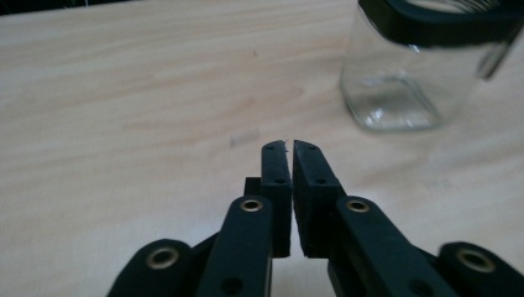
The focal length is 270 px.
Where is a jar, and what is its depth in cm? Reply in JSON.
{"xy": [430, 45], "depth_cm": 13.7}
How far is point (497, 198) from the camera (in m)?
0.159
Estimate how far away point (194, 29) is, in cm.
29.6
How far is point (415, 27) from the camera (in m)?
0.133
